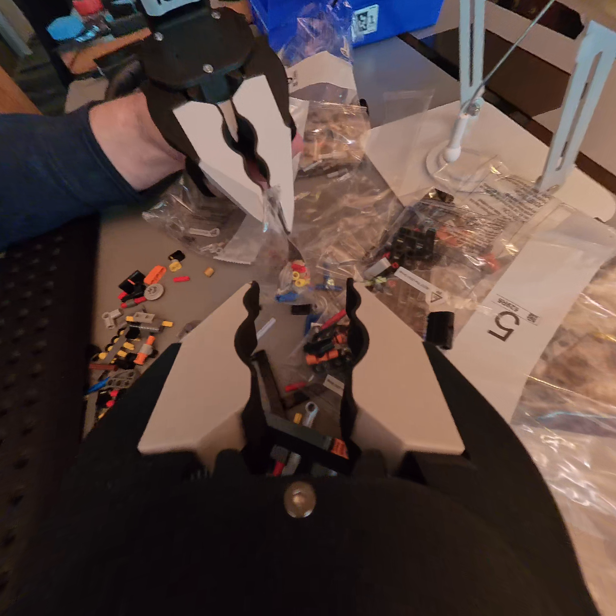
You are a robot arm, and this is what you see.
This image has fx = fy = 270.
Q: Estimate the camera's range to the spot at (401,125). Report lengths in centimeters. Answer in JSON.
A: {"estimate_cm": 34.3}
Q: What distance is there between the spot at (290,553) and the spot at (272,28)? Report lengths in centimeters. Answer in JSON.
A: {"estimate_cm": 57.6}
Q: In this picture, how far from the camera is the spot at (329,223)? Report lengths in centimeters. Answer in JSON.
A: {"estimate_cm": 27.7}
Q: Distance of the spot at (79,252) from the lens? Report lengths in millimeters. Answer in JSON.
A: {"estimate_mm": 284}
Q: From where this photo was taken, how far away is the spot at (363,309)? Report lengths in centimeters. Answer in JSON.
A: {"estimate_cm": 10.9}
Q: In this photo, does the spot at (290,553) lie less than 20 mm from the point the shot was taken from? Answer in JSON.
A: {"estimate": false}
